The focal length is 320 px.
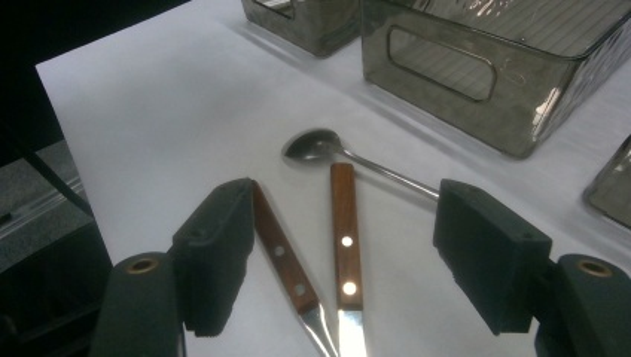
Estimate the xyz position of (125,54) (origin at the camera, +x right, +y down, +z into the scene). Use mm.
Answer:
(-230, -152, 391)

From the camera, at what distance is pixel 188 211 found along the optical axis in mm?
229

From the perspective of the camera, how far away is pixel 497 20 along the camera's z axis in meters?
0.32

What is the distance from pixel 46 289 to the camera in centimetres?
27.0

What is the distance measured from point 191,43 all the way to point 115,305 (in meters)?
0.39

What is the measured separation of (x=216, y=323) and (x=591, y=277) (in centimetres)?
7.6

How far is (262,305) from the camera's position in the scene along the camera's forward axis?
18.0 centimetres

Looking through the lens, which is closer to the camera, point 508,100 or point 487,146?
point 508,100

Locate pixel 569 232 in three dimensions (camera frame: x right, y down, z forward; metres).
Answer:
(0.142, 0.030, 0.180)

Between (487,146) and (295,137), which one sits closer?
(487,146)

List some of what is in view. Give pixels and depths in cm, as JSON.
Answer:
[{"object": "spoon", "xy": [317, 145], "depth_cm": 23.8}]

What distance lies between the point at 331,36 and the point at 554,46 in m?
0.20

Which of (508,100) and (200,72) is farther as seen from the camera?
(200,72)

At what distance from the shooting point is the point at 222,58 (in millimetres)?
353

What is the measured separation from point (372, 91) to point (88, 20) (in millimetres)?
1064

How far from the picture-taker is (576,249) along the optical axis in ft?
0.57

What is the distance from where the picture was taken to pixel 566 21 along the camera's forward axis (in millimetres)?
300

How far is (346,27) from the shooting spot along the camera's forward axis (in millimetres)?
318
